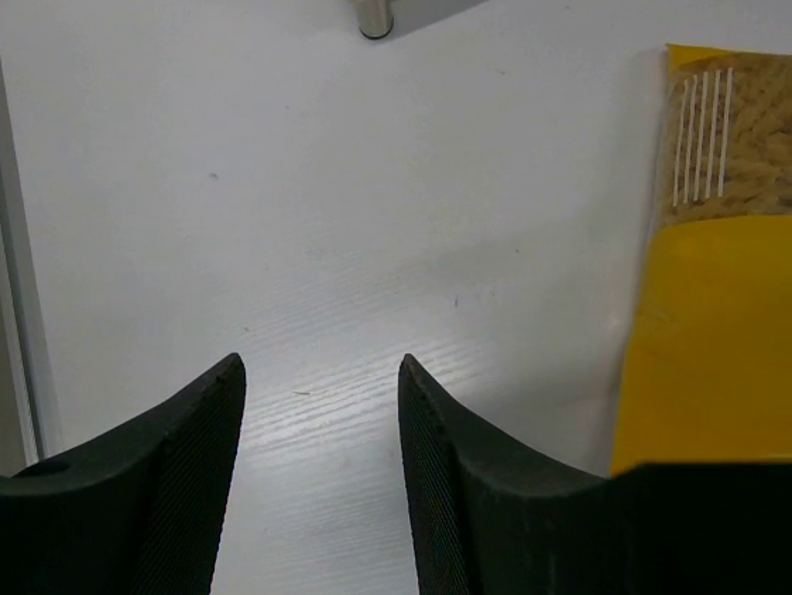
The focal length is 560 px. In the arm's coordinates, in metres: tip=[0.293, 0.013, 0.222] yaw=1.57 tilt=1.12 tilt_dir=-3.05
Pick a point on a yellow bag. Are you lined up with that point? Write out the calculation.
Yellow bag: at (705, 396)
Going straight down, the gripper lands at: (392, 400)
Error right in the image ≈ 0.150 m
Error up in the image ≈ -0.002 m
Image right, in the arm's axes = (cos(yaw), sin(yaw)) = (cos(1.57), sin(1.57)) = (0.001, 1.000)
Image up, in the arm's axes = (-sin(yaw), cos(yaw)) = (-1.000, 0.001)
Move = error right × image right + error up × image up = 0.150 × (0.001, 1.000) + (-0.002) × (-1.000, 0.001) = (0.002, 0.150) m
Goal = tip + move = (0.293, 0.013) + (0.002, 0.150) = (0.295, 0.163) m
Distance to move = √(0.002² + 0.150²) = 0.150 m
Lined up (within 0.02 m)? 0.150 ≥ 0.02, so no
